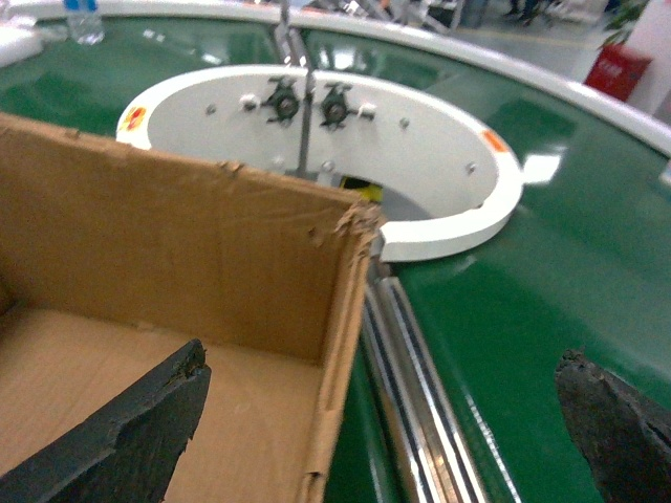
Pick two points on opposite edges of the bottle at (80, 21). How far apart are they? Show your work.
True size ≈ 7.1 cm
Edges: (68, 24), (100, 17)
Size in pixels = sqrt((100 - 68)^2 + (24 - 17)^2) = 33 px
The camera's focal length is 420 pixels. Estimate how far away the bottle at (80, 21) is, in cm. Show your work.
Distance from the camera = focal length * true size / size in pixels = 420 * 7.1 / 33 = 90.4 cm
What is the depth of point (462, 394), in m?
0.412
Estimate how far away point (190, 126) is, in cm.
75.8
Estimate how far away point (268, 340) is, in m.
0.377
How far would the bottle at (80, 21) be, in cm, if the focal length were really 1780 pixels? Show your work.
Distance from the camera = focal length * true size / size in pixels = 1780 * 7.1 / 33 = 383.0 cm
